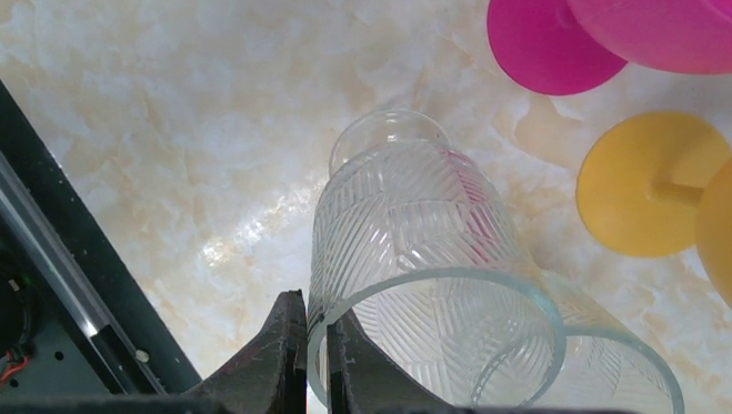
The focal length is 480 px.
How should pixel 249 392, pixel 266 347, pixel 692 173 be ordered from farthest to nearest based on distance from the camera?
pixel 692 173 > pixel 266 347 > pixel 249 392

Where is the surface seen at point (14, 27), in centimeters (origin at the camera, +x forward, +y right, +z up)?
(25.6, -19.5, 10.0)

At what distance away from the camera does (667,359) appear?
0.269 metres

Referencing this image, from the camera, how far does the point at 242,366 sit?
84 millimetres

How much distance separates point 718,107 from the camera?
0.246m

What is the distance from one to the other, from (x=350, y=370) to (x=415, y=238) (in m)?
0.046

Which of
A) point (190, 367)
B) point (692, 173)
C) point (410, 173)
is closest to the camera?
point (410, 173)

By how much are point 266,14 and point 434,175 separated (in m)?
0.154

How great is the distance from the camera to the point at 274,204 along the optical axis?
26.6 centimetres

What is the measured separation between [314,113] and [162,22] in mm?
94

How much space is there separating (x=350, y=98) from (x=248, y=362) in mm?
189

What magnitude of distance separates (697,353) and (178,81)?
12.51 inches

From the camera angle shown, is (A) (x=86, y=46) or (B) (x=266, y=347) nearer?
(B) (x=266, y=347)

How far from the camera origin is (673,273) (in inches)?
10.29

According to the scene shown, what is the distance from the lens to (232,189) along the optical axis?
0.266 metres

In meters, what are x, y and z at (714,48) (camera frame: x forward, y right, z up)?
(0.099, 0.067, 0.030)

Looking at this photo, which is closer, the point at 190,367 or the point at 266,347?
the point at 266,347

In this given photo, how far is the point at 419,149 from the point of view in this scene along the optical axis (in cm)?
15.9

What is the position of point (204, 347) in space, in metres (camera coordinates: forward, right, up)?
(0.284, -0.099, -0.086)

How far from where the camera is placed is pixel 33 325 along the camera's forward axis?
0.275 metres

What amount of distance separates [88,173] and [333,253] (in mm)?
208

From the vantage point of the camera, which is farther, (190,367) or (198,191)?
(190,367)

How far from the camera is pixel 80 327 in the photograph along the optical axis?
0.283 metres
